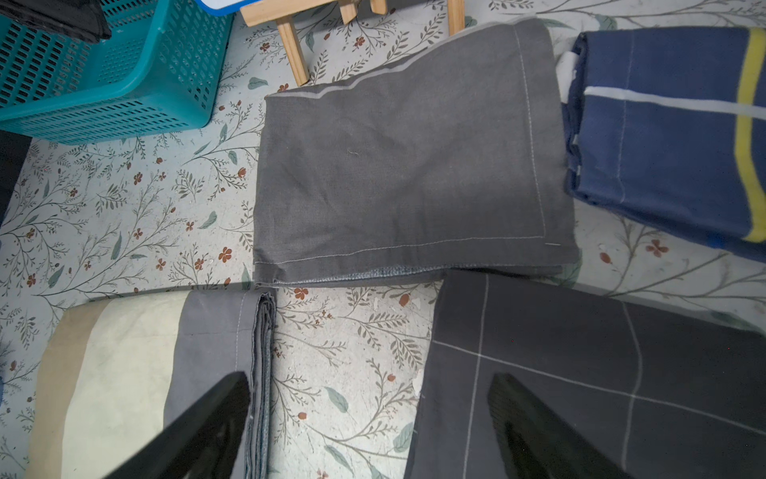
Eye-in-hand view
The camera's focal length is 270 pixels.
How far is it, along the gripper's heading, from the fingertips to the white strip located at column 618, row 94? 17.3cm from the fingertips.
How far is it, along the gripper's heading, from the fingertips to the teal basket located at column 134, row 85? 22.7cm from the fingertips.
In the gripper frame, how far must I translate up or down so I'm aligned with the teal basket located at column 134, row 85? Target offset 9.3cm up.
What lateral correction lines the TCP up with the white strip located at column 618, row 94? It's 19.1cm to the right.
